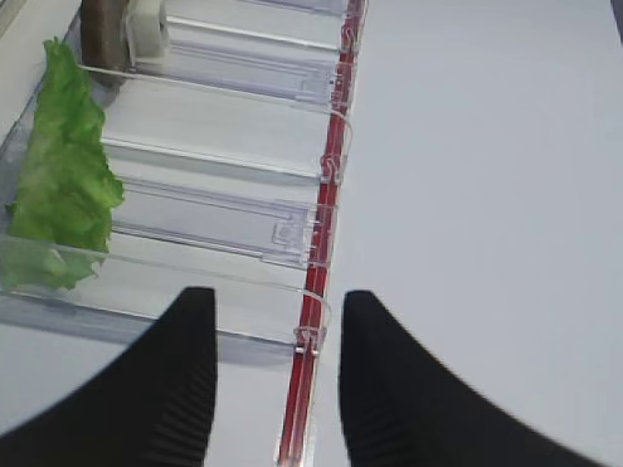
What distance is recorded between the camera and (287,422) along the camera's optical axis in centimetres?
28.3

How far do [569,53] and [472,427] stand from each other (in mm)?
442

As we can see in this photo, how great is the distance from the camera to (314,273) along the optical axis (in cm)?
32.5

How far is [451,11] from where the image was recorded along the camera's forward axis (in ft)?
1.517

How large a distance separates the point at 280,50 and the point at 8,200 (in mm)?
201

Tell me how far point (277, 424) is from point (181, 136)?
178 mm

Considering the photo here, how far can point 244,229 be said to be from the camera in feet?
1.099

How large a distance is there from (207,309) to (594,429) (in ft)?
0.845

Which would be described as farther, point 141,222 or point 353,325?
point 141,222

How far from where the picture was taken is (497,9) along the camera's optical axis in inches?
18.56

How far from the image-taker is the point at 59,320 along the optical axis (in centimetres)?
29.5

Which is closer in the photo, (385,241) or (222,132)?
(385,241)

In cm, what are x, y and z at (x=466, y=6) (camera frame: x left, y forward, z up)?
(-11.9, 46.9, 17.4)

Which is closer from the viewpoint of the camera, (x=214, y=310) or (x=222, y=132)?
(x=214, y=310)

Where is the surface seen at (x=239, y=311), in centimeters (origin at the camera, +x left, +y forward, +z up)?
(3.6, 30.9, -3.9)

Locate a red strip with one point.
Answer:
(321, 288)

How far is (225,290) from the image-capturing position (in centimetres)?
31.4

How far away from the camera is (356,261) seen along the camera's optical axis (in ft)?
1.094
